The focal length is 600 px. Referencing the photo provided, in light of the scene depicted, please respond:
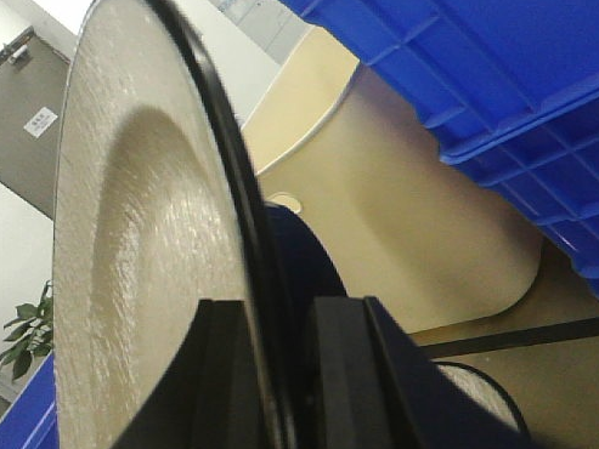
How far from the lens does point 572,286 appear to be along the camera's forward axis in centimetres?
47.5

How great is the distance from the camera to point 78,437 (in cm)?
23.7

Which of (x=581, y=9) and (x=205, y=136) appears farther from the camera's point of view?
(x=581, y=9)

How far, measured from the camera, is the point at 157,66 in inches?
6.04

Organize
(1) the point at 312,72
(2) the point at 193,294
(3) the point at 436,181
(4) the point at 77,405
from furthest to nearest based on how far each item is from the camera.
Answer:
(1) the point at 312,72 → (3) the point at 436,181 → (4) the point at 77,405 → (2) the point at 193,294

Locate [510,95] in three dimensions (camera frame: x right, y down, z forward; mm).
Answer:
(121, -74, 342)

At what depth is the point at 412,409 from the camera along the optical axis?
0.261 feet

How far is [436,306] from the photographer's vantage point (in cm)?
54.1

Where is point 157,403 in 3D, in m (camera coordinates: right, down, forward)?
(-0.019, 0.024, 0.084)

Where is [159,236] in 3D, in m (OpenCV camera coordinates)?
(-0.049, 0.004, 0.207)

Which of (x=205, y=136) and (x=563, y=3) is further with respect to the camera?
(x=563, y=3)

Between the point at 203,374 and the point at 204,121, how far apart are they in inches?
1.71

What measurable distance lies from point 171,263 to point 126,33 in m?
0.078

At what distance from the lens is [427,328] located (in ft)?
1.853

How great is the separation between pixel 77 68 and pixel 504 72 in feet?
0.763

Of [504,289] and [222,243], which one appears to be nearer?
[222,243]

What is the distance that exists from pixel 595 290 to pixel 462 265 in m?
0.106

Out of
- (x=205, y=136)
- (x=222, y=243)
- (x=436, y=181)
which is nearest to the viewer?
(x=205, y=136)

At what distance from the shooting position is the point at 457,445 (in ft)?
0.238

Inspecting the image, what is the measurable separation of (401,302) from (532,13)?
315 mm

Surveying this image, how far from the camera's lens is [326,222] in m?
0.512

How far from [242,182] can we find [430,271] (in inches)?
17.42

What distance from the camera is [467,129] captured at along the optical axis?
373 millimetres
